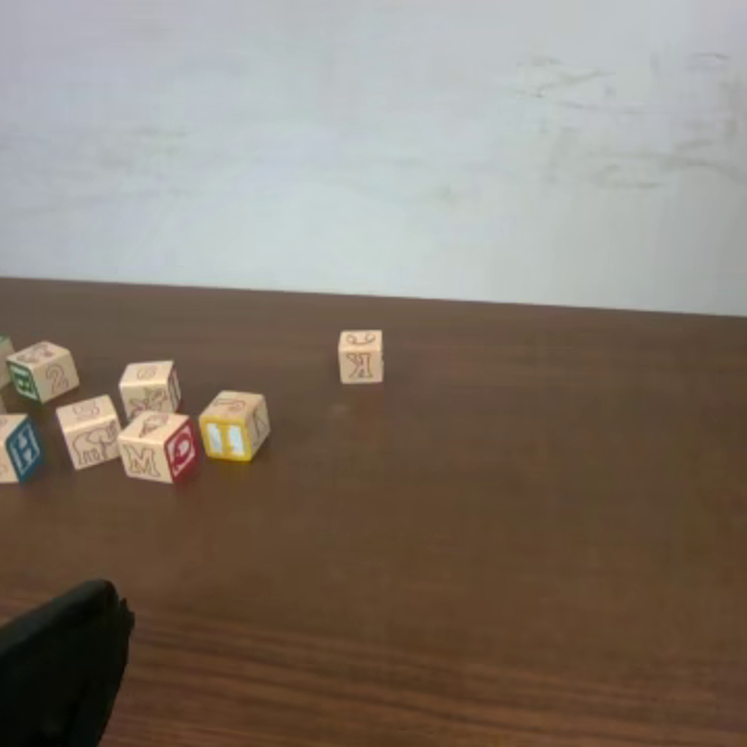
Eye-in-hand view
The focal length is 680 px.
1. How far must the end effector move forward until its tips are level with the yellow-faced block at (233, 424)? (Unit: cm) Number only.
28.0
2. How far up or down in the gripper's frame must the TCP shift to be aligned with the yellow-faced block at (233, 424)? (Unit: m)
0.125 down
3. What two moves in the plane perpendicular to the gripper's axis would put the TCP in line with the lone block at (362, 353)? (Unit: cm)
6.2 to the left, then 11.9 down
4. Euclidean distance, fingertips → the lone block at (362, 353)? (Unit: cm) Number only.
39.7
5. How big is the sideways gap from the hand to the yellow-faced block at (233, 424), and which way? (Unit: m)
0.128 to the left
